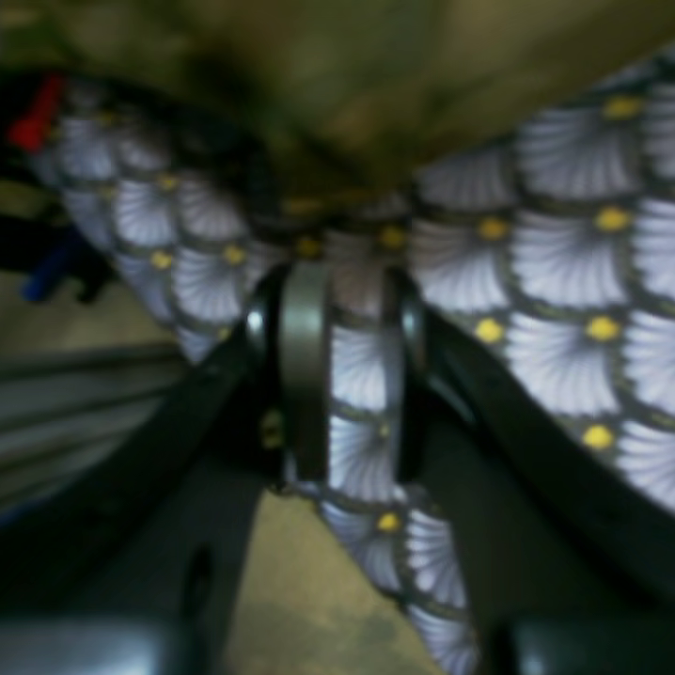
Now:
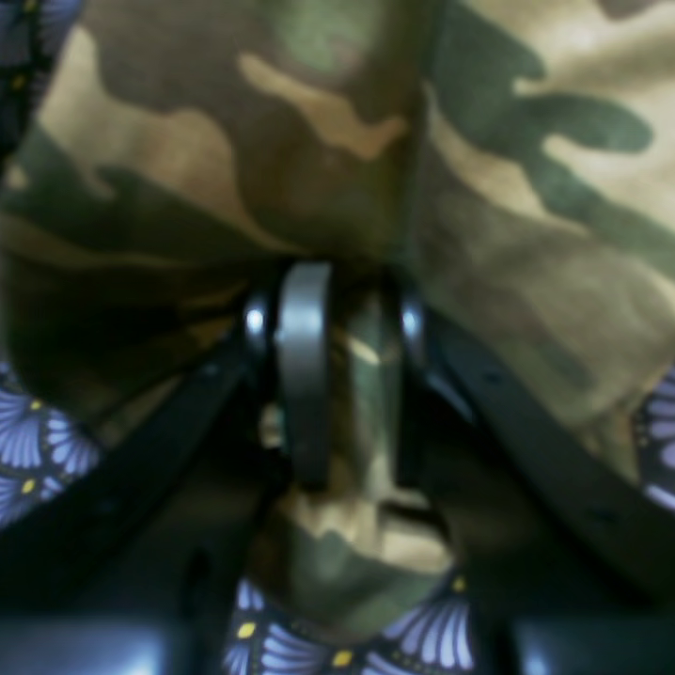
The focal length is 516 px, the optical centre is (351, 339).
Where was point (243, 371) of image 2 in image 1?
on the gripper
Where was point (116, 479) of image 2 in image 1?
on the gripper
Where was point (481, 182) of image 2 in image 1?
out of view
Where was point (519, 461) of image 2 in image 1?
on the gripper
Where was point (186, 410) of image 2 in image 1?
on the gripper
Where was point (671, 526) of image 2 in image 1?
on the gripper
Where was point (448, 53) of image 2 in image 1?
out of view
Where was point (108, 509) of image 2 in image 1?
on the gripper
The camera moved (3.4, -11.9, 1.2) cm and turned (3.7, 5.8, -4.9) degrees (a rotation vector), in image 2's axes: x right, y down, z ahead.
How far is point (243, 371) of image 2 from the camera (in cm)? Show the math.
Same point in image 1: it moves with the camera, so can't triangulate
Depth by eye ~ 8.5 cm
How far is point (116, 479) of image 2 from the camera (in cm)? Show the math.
Same point in image 1: it moves with the camera, so can't triangulate
Depth by eye ~ 6.0 cm
